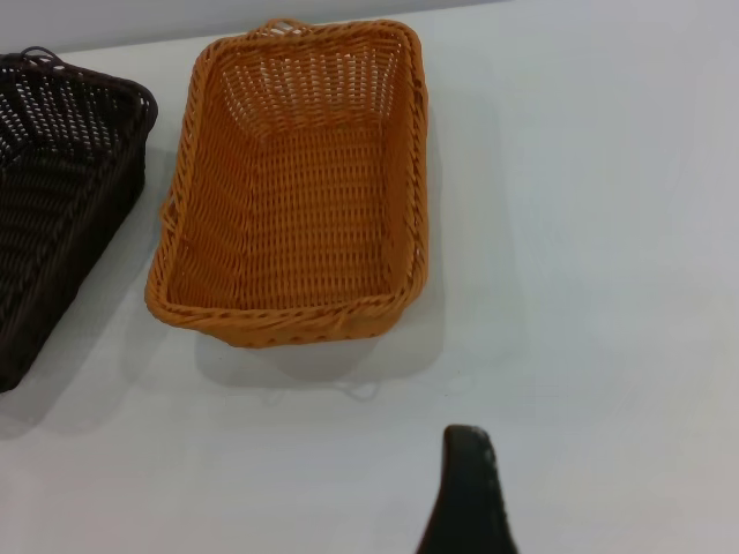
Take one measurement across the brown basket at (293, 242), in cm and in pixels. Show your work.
Physical size ≈ 18.4 cm
Opposite edges: (173, 182), (425, 185)
Apparent size = sqrt((425 - 173)^2 + (185 - 182)^2) = 252 px
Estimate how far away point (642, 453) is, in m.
0.455
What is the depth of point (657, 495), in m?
0.440
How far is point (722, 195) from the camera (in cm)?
54.7
